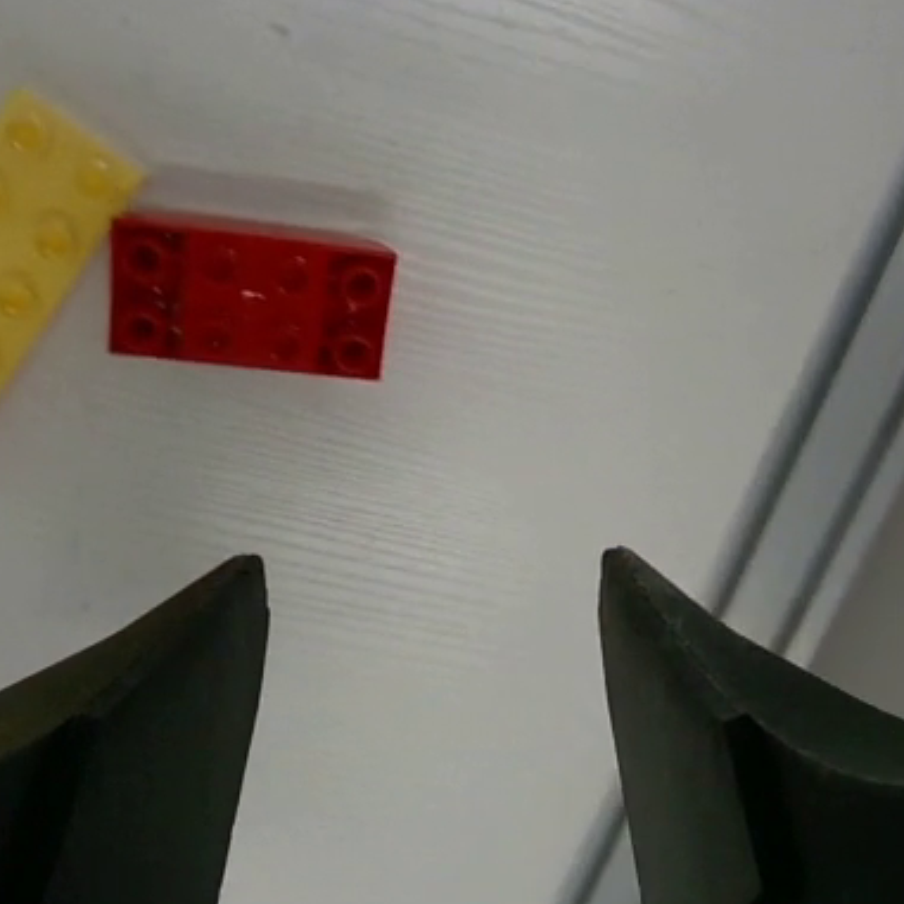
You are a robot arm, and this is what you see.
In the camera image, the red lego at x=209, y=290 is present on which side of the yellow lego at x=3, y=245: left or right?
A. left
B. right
B.
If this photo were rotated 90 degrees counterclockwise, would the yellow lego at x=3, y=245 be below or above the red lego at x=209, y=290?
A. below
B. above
A.
